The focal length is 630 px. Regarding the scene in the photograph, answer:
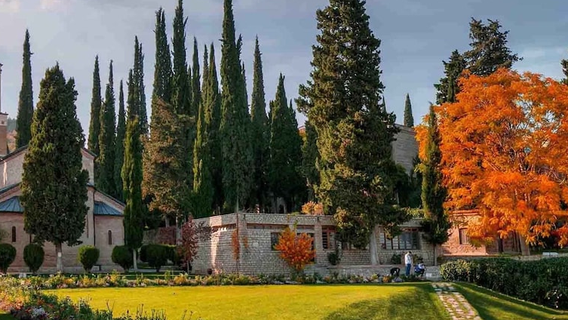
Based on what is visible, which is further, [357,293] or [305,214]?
[305,214]

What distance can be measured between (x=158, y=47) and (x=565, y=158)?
42232 millimetres

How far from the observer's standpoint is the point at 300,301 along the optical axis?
19.5m

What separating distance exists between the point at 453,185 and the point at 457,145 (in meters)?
2.66

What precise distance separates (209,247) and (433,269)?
12.8m

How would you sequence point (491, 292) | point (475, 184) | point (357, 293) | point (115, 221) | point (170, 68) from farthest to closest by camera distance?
point (170, 68) → point (115, 221) → point (475, 184) → point (491, 292) → point (357, 293)

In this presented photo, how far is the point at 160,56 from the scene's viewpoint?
63395 mm

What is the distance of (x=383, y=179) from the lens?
3325 centimetres

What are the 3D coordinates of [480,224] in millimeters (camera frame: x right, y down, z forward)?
(11182, 3664, 35454)

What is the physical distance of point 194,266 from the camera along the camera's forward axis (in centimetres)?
3722

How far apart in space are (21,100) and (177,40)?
18212 mm

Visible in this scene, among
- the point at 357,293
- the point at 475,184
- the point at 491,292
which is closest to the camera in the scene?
the point at 357,293

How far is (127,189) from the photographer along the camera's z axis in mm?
42261

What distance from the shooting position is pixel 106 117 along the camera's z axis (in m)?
63.1

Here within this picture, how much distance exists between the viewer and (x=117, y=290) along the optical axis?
2449 centimetres

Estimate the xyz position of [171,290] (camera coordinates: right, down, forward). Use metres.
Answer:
(-4.34, 5.06, 24.12)

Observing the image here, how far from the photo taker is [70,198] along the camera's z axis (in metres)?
36.3

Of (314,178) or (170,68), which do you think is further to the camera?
(170,68)

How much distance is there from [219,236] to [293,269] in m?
5.11

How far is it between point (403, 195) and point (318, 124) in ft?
65.7

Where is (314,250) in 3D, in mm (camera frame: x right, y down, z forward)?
(1713, 4990, 34559)

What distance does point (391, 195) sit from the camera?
34585 mm

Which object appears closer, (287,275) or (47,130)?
(287,275)
